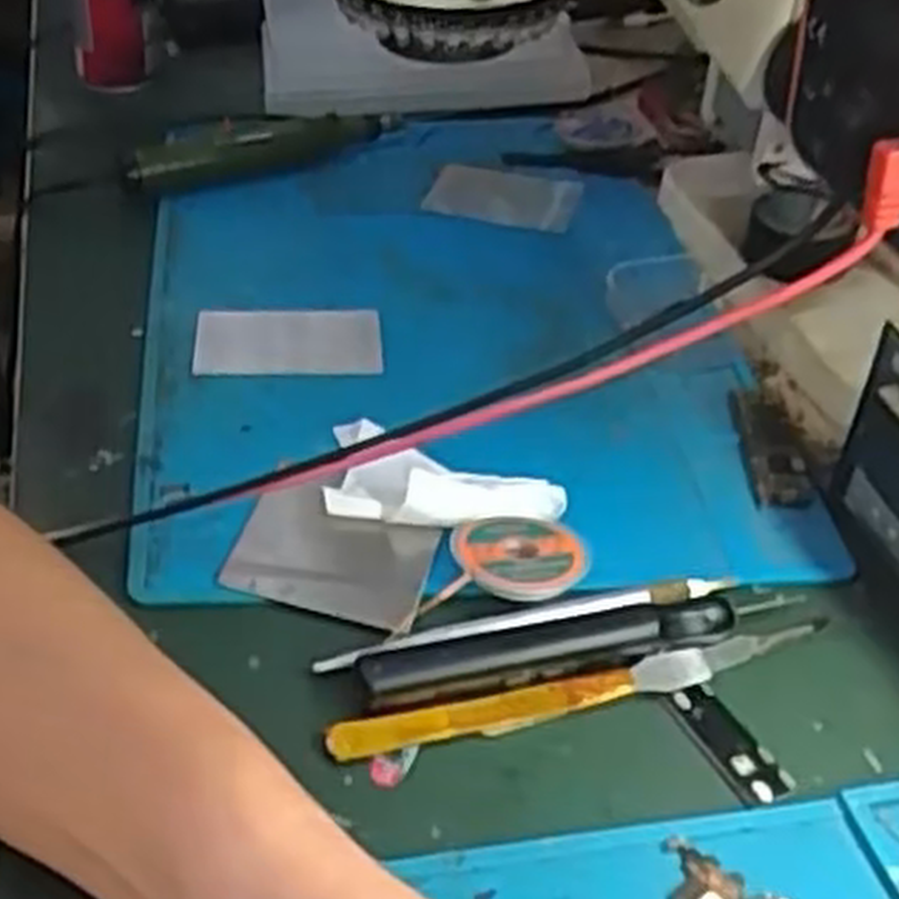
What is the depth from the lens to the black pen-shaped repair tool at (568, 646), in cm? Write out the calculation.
Opposite edges: (361, 682), (735, 615)
True size across the view ~ 11.9 cm
Apparent size = sqrt((735 - 361)**2 + (682 - 615)**2) = 380 px
Focal length ~ 1220 px
Distance from the camera = focal length * true size / apparent size = 1220 * 11.9 / 380 = 38.2 cm
